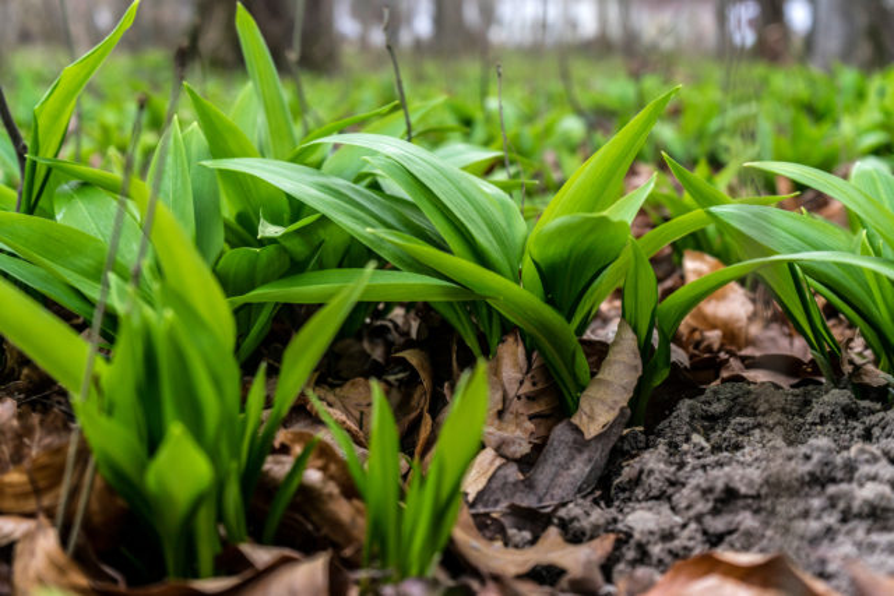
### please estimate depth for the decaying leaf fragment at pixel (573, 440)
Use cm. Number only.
53.5

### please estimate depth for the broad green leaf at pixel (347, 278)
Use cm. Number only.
55.1

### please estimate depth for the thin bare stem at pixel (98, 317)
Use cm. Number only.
41.6

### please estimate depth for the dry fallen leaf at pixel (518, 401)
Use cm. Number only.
56.7

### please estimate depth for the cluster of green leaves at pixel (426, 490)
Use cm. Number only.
43.3

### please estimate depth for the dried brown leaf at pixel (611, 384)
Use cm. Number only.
54.4

